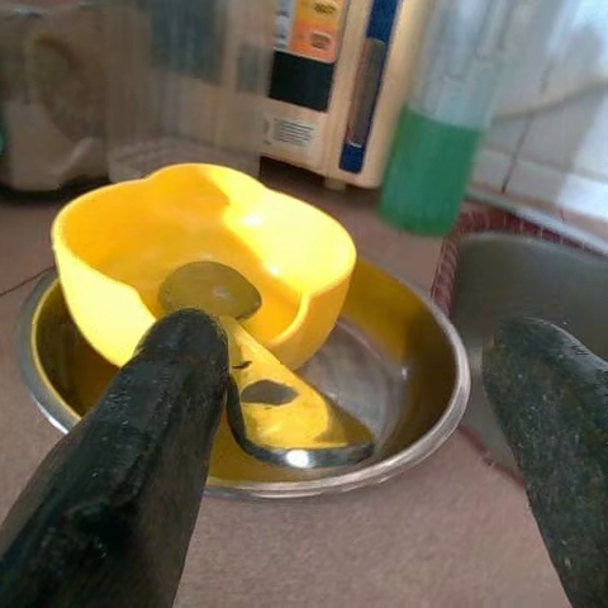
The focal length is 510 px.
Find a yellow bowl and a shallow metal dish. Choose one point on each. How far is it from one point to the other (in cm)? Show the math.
Yellow bowl: pixel (124, 233), depth ~ 20.8 cm
Shallow metal dish: pixel (392, 366), depth ~ 22.7 cm
Difference across the image ~ 12.6 cm
Depth difference = 22.7 - 20.8 = 1.9 cm
Distance = sqrt(difference across the image**2 + depth difference**2) = sqrt(12.6**2 + 1.9**2) = 12.7 cm
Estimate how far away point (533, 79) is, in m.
0.467
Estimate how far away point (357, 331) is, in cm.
24.5
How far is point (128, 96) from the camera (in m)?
0.275
